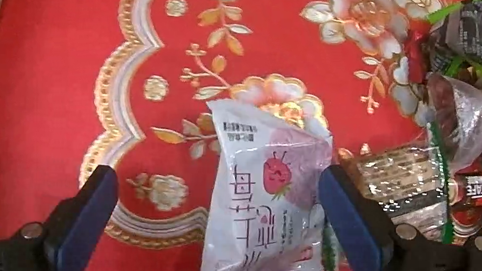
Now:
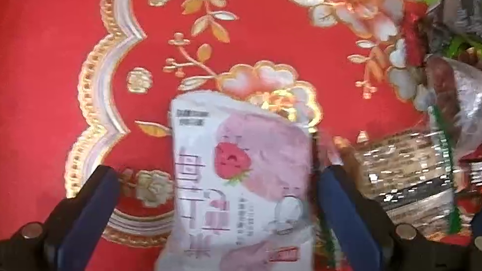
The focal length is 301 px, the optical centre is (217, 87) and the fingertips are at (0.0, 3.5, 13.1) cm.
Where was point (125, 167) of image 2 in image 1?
[139, 172]
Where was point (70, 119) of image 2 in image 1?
[86, 123]
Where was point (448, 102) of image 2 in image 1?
[447, 119]
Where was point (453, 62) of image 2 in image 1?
[453, 81]
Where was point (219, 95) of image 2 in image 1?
[233, 105]
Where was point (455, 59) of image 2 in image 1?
[455, 78]
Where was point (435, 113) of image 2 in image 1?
[433, 129]
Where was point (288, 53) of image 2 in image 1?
[298, 67]
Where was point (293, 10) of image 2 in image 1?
[305, 26]
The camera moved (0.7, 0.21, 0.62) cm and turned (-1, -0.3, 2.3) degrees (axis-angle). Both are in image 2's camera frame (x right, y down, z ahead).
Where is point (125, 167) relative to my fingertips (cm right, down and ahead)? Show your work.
In image 1: (139, 172)
Lens distortion: too large to triangulate
Estimated depth ≈ 12.0 cm
Right of the camera ≈ -3.9 cm
Down from the camera ≈ 3.4 cm
From the fingertips = (right, down, depth) − fingertips = (-3.9, 3.4, 12.0) − (0.0, 3.5, 13.1) = (-3.9, -0.1, -1.1) cm
Between the fingers? maybe
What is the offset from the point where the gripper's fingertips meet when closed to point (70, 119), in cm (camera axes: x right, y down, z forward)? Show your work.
In image 1: (86, 123)
Lens distortion: too large to triangulate
Estimated depth ≈ 12.3 cm
Right of the camera ≈ -6.6 cm
Down from the camera ≈ 1.4 cm
From the fingertips = (right, down, depth) − fingertips = (-6.6, 1.4, 12.3) − (0.0, 3.5, 13.1) = (-6.6, -2.1, -0.8) cm
Between the fingers? no
